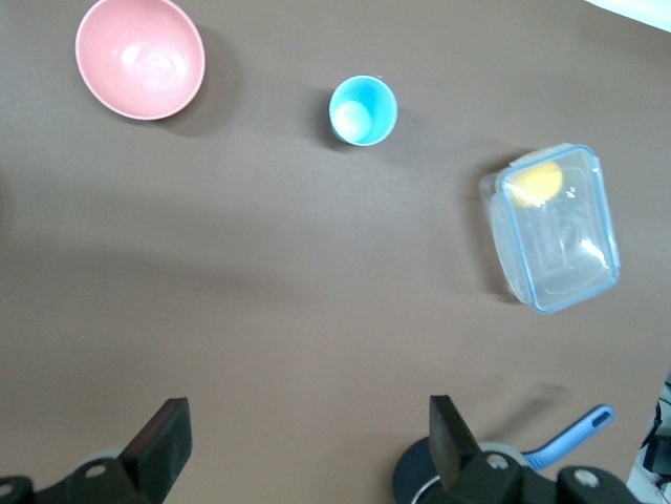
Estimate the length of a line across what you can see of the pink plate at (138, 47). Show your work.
Physical span ≈ 13.5 cm
Edge pixels: (77, 59), (204, 59)
Span in pixels = 204 - 77 = 127 px
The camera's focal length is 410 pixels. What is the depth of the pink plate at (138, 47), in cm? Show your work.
Depth = focal length × physical span / span in pixels = 410 × 13.5 / 127 = 43.6 cm
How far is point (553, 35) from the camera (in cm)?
54.9
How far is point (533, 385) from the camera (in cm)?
63.7
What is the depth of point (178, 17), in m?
0.452
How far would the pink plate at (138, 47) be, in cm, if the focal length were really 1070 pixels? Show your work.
Depth = focal length × physical span / span in pixels = 1070 × 13.5 / 127 = 113.7 cm
